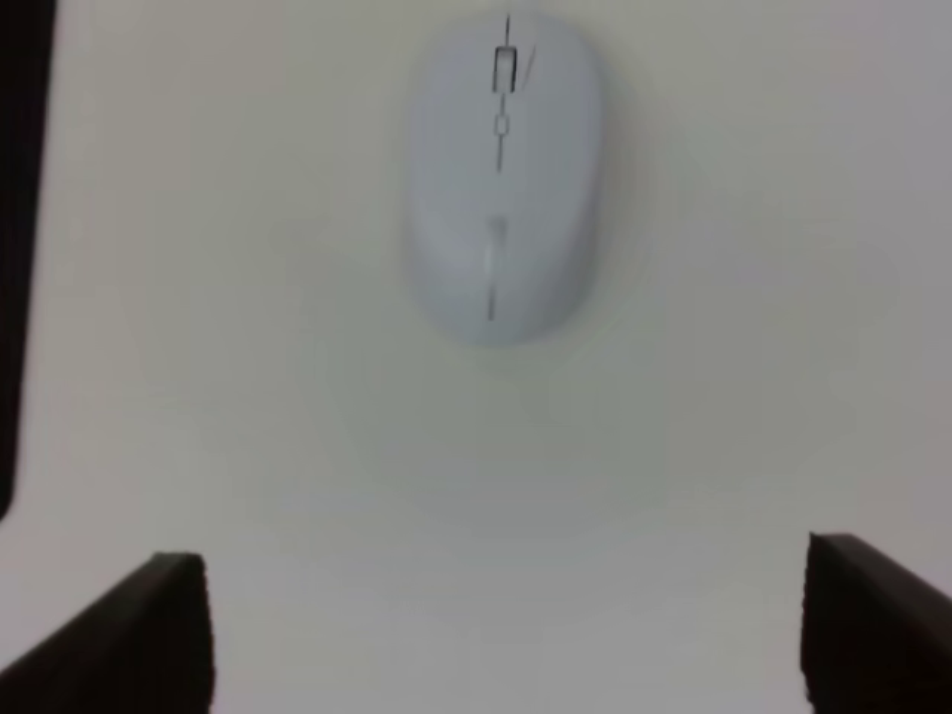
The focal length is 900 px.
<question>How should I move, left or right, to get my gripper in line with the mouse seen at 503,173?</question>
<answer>Right.</answer>
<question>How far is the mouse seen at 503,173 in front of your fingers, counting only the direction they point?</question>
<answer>173 millimeters.</answer>
